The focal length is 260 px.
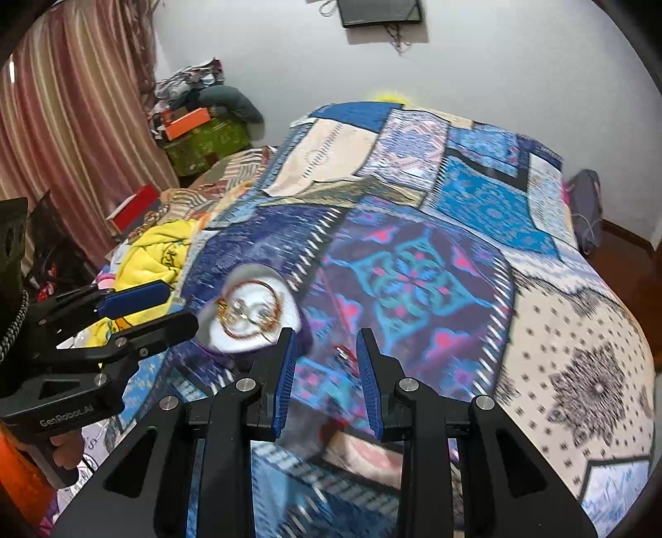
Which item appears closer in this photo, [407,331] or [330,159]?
[407,331]

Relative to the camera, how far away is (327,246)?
0.898ft

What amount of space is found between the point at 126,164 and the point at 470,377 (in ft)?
6.708

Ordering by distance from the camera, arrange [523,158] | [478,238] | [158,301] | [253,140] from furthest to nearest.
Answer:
[253,140]
[523,158]
[478,238]
[158,301]

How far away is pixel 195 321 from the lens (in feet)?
0.431

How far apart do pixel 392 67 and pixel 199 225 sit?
1.222 meters

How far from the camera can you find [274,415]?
0.068 metres

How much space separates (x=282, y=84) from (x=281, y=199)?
133.9cm

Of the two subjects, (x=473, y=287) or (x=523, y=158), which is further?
(x=523, y=158)

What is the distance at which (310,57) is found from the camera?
1054 millimetres

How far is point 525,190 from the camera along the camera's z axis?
0.430 m

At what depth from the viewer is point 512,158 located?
444mm

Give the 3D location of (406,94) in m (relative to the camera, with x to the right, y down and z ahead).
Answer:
(0.435, -0.938, 1.042)

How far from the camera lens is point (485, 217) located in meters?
0.396

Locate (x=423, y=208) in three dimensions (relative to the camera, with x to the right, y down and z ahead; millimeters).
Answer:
(141, -92, 333)

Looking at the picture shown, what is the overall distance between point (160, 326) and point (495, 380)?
24.6 centimetres

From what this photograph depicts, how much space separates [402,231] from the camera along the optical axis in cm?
26.3

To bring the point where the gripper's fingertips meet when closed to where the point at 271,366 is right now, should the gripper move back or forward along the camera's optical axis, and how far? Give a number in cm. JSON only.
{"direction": "back", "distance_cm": 4.1}

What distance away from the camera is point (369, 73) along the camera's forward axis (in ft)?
3.371

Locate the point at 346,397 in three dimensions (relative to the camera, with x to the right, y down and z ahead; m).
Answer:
(0.019, 0.098, 0.185)

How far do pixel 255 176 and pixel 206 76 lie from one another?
1011 mm

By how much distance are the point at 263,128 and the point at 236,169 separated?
2.619 ft

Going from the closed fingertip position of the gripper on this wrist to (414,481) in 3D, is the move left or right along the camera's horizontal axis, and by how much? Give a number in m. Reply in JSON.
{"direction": "right", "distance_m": 0.020}

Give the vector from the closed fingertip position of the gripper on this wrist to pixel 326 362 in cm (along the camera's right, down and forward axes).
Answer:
(0.2, 3.8, 7.7)

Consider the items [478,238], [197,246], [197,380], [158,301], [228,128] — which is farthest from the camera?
[228,128]

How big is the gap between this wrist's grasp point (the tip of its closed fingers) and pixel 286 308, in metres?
0.096

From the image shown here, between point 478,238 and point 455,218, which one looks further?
point 455,218
